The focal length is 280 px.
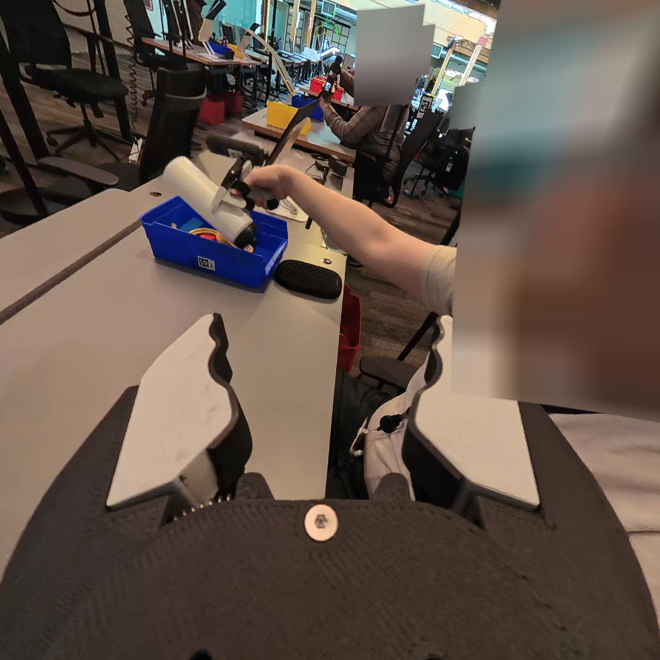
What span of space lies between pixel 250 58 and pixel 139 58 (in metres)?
1.82

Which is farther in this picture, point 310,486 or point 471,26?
point 471,26

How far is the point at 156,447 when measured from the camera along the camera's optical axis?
6.6 cm

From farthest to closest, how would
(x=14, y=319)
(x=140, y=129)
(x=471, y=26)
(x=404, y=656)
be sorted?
1. (x=471, y=26)
2. (x=140, y=129)
3. (x=14, y=319)
4. (x=404, y=656)

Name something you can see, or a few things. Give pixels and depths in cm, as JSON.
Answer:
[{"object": "blue bin", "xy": [221, 255], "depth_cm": 63.6}, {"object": "white bottle", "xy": [203, 198], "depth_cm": 58.1}, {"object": "grey table", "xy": [107, 321], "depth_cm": 51.8}]

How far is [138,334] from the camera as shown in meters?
0.52

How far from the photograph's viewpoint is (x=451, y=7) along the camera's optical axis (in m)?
4.71

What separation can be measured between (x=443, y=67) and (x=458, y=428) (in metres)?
6.66

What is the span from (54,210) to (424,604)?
8.163 ft

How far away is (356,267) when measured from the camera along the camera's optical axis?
2.29 m

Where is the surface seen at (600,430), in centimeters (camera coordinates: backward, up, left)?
(-28.6, -10.4, -28.0)

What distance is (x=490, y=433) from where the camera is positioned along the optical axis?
0.231 feet

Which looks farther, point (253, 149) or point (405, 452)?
point (253, 149)

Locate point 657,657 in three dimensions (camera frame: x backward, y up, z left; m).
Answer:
(-0.039, -0.047, -0.047)

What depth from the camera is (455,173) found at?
419.7cm

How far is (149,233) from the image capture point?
625 mm

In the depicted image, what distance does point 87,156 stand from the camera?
2345 mm

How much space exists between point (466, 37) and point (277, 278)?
22.537 feet
